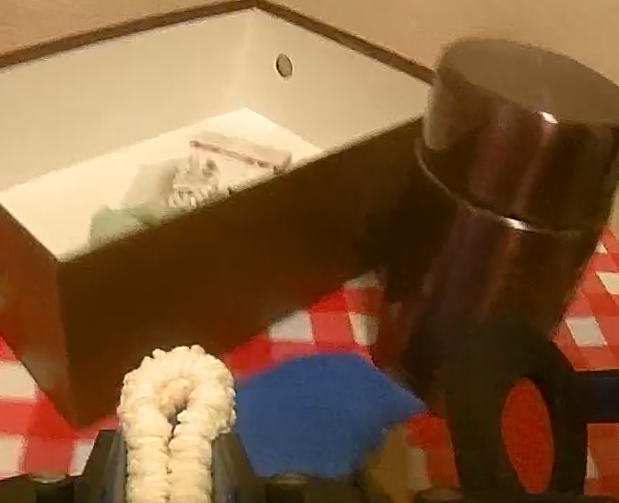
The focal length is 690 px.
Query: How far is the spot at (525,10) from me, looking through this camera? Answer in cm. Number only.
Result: 66.0
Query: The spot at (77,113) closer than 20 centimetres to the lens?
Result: no
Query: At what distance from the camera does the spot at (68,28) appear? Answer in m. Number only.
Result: 0.624
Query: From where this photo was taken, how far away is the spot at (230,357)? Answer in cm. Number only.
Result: 40.8
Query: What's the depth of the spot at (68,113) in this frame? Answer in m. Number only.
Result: 0.519
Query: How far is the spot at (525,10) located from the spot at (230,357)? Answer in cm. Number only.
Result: 48.4
